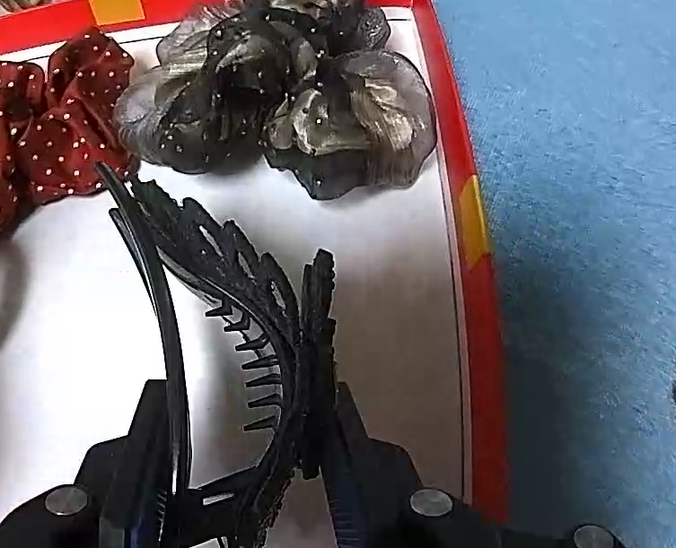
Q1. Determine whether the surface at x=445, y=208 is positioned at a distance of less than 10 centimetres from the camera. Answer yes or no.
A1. no

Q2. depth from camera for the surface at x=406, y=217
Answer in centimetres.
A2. The depth is 17.8 centimetres.

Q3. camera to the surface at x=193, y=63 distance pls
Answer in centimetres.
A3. About 16.3 centimetres from the camera.

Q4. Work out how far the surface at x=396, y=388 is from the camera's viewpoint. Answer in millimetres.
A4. It's 152 millimetres away.

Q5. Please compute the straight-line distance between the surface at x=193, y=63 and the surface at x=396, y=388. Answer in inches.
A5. It's about 4.6 inches.

